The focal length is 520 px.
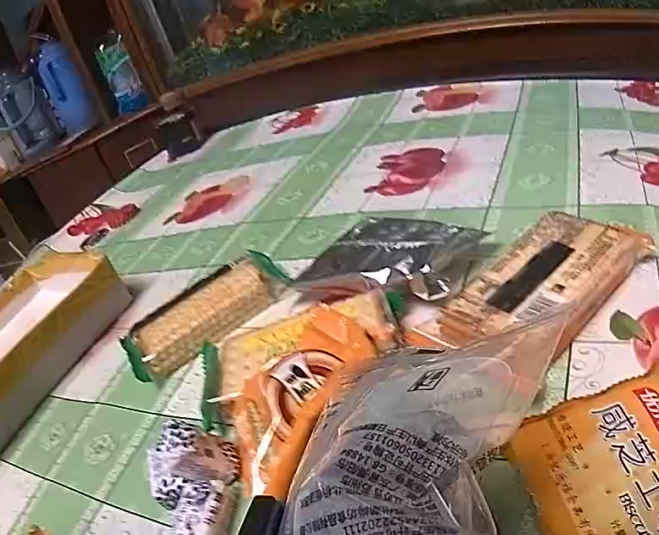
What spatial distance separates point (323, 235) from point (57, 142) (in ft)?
5.566

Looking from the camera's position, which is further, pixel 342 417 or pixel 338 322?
pixel 338 322

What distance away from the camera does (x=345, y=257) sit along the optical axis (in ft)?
0.945

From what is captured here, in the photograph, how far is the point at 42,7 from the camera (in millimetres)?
1714

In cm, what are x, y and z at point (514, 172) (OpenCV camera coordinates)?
(13.5, -7.5, 37.1)

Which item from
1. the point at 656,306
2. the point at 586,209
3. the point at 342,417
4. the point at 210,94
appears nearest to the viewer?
the point at 342,417

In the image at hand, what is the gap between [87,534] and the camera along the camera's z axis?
210 mm

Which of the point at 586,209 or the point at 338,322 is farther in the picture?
the point at 586,209

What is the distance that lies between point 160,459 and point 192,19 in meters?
1.524

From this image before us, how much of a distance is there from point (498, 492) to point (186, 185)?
50.8 centimetres

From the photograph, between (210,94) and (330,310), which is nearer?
(330,310)

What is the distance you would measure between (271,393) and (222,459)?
3.7cm

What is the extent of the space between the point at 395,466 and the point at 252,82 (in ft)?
4.701

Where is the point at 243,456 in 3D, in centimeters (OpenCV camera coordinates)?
(-3.5, 7.4, 19.6)

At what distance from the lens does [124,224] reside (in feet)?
1.823

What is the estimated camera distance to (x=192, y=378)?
0.930 feet

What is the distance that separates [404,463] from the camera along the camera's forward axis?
98 millimetres

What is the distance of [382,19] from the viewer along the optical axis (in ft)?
4.065

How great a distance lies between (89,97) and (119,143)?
0.256 m

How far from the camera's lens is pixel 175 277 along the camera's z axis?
396mm

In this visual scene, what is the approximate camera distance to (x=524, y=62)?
1112 millimetres

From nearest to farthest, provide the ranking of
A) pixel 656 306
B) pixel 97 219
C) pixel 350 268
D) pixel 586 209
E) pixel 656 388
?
pixel 656 388, pixel 656 306, pixel 350 268, pixel 586 209, pixel 97 219

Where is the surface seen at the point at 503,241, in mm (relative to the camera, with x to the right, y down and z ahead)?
(103, -18, 300)
